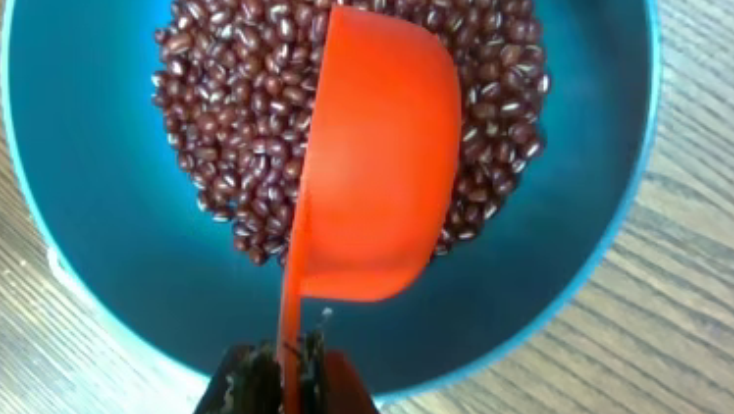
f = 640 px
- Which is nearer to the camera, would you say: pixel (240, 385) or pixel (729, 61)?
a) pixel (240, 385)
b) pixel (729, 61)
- a) pixel (240, 385)
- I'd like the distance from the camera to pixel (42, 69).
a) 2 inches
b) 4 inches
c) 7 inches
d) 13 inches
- c) 7 inches
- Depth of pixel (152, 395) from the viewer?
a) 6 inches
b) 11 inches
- b) 11 inches
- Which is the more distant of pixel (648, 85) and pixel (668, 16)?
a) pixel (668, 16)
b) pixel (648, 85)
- a) pixel (668, 16)
